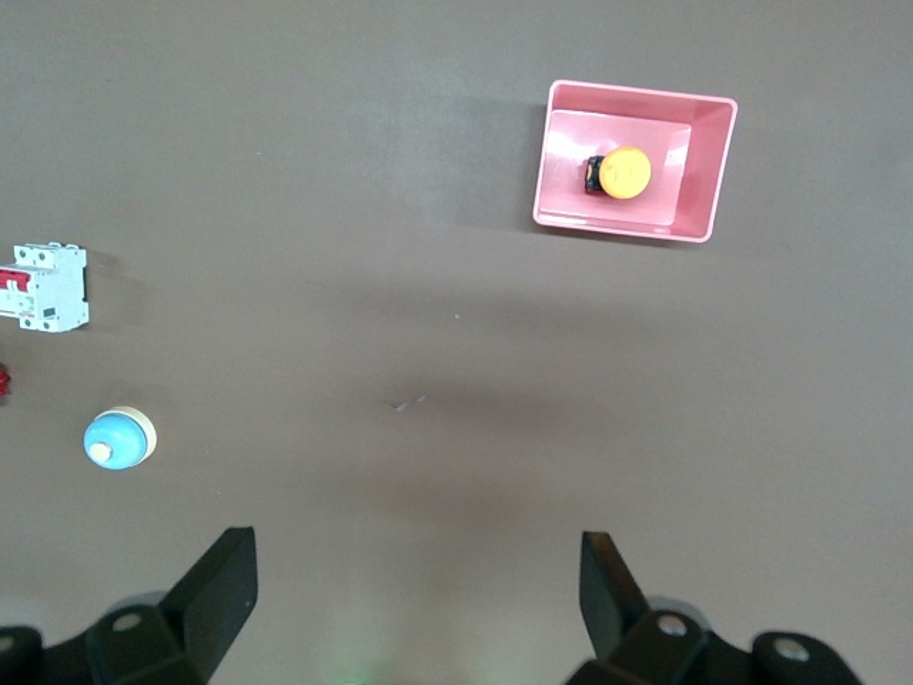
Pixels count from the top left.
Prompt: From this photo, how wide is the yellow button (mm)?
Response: 38

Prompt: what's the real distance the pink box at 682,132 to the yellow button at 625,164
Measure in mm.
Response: 114

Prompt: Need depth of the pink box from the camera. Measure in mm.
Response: 487

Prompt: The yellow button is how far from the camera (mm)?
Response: 417

